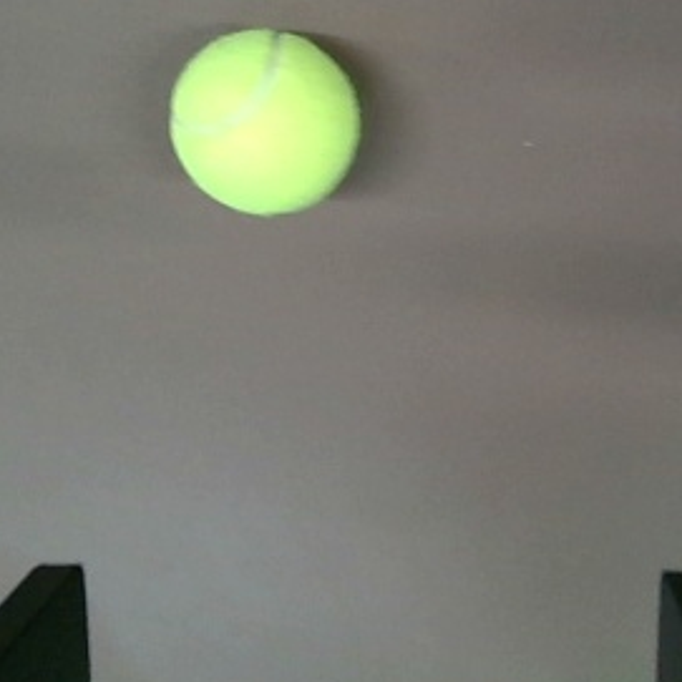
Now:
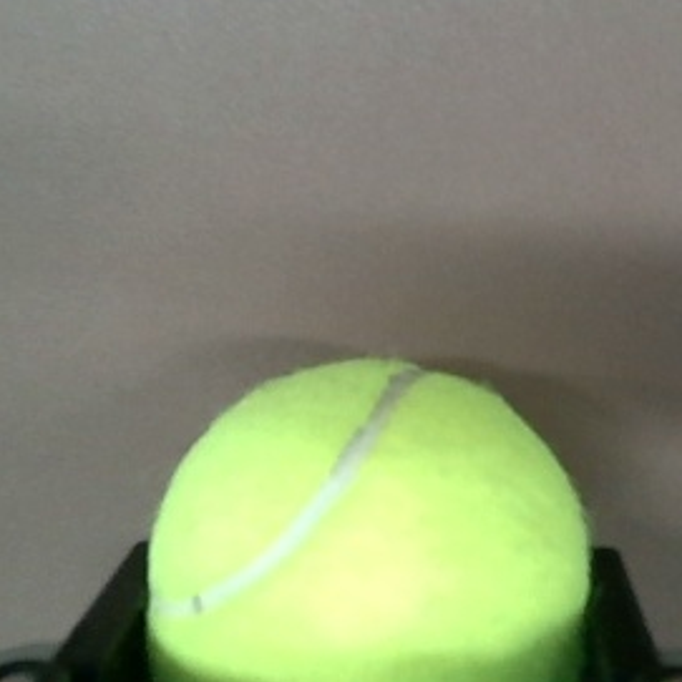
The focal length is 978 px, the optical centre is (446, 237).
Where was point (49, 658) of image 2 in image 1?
on the gripper
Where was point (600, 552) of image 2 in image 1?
on the gripper
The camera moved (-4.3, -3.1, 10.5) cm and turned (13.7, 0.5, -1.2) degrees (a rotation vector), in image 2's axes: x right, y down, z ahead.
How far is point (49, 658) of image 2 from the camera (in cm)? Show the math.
Same point in image 1: it moves with the camera, so can't triangulate
Depth ≈ 12.2 cm
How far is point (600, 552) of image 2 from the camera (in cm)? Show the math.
Same point in image 1: it moves with the camera, so can't triangulate
Depth ≈ 14.9 cm
